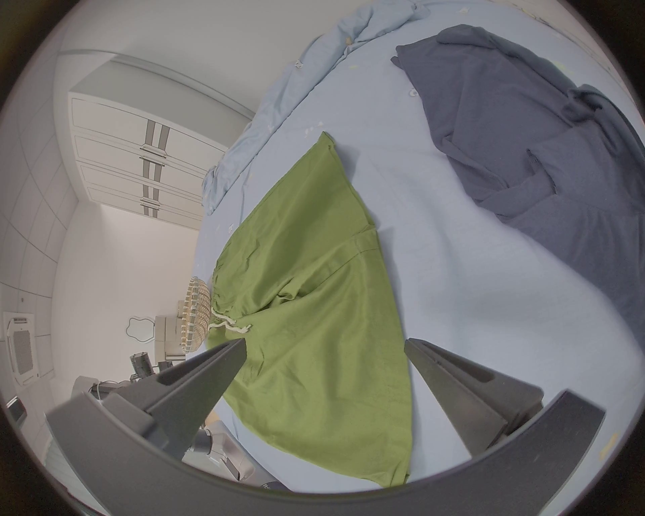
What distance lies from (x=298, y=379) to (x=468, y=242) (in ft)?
0.74

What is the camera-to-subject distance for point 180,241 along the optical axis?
2039 millimetres

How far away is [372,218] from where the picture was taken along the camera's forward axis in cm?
18.2

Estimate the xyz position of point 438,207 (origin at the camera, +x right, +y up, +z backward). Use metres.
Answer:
(0.104, 0.046, -0.136)

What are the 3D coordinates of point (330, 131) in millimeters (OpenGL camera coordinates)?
(14, 228, -273)

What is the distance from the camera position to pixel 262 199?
391mm

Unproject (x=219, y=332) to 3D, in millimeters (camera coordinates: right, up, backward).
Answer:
(-248, -179, -368)

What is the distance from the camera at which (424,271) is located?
0.14 m

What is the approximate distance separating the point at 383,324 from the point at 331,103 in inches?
16.46

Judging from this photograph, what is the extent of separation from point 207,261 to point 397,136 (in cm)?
83.4

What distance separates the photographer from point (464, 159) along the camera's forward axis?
0.378 feet

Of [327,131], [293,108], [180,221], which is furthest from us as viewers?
[180,221]

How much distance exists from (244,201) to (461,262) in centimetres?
55.3

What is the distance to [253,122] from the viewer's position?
1.802 feet

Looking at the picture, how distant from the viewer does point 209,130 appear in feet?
3.07

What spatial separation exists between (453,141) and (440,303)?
0.15 meters

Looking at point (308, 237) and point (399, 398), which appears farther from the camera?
point (308, 237)

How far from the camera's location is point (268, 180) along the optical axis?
1.317 feet

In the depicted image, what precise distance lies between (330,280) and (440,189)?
14.2 centimetres

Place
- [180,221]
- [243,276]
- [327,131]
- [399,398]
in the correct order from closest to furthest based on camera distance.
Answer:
[399,398] → [327,131] → [243,276] → [180,221]

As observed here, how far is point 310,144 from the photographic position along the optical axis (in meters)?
0.31

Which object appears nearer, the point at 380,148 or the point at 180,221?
the point at 380,148

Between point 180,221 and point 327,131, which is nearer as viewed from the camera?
point 327,131
